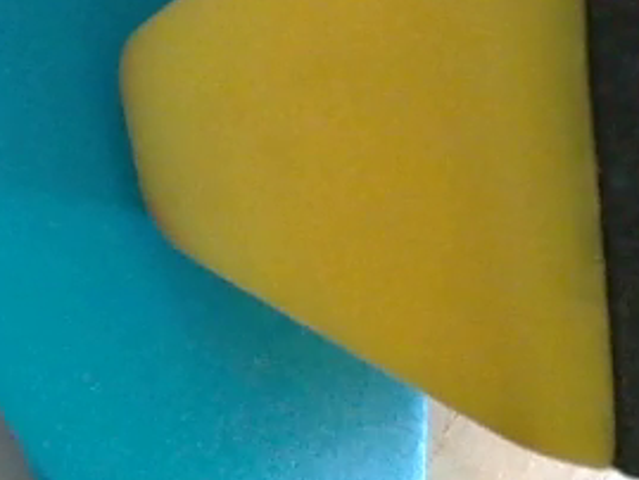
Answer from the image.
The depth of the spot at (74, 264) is 2.7 in.
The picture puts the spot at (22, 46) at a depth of 2.6 in.
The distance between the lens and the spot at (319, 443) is 3.2 in.
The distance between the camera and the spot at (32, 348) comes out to 2.7 in.
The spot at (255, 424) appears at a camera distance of 3.0 in.
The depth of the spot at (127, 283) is 2.8 in.
